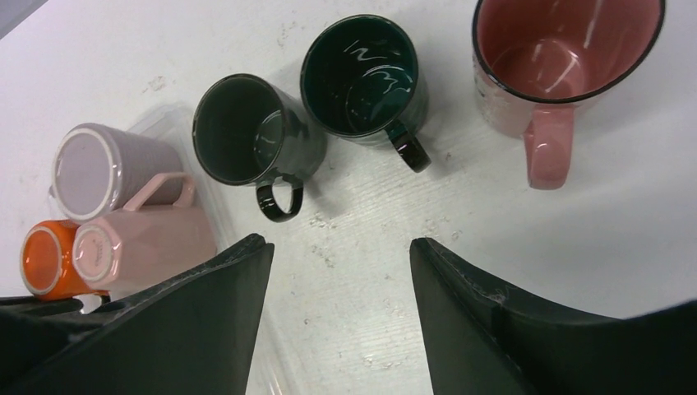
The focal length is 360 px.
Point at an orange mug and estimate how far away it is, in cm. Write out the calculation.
Position in the image: (54, 283)
Endpoints: (38, 223), (68, 297)
Span in the image = sqrt((68 - 38)^2 + (297 - 223)^2) = 80 px
Real span ≈ 8.1 cm
Depth = focal length * real span / span in the image = 360 * 8.1 / 80 = 36.5 cm
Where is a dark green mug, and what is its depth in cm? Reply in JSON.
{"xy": [364, 90], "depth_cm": 32.9}
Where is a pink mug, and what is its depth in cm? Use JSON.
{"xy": [144, 243], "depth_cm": 31.6}
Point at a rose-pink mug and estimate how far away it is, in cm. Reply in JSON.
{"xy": [560, 48], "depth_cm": 27.6}
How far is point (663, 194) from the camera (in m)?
0.26
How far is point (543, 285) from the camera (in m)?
0.28
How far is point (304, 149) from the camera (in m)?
0.31
